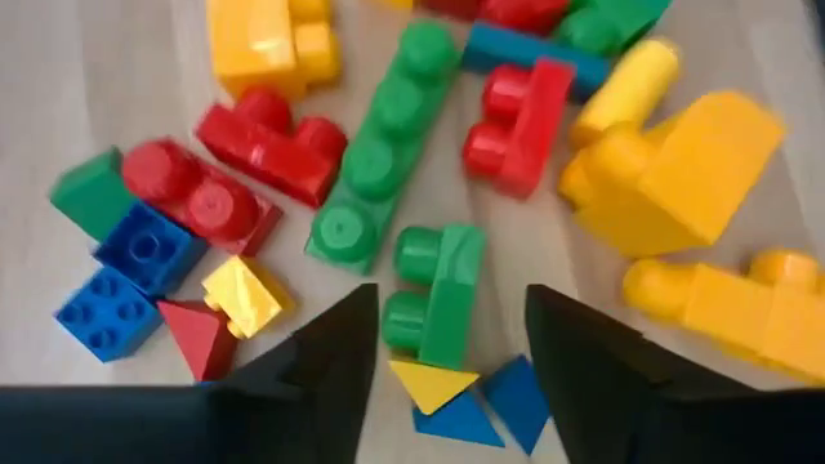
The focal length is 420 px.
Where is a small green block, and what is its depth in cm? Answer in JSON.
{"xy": [382, 155], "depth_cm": 18.8}
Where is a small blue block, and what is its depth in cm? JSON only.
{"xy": [110, 316], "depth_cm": 18.4}
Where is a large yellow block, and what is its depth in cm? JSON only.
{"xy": [273, 39], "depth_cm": 19.8}
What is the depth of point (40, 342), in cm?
20.0
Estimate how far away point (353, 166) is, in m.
0.189
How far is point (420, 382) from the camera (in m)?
0.178
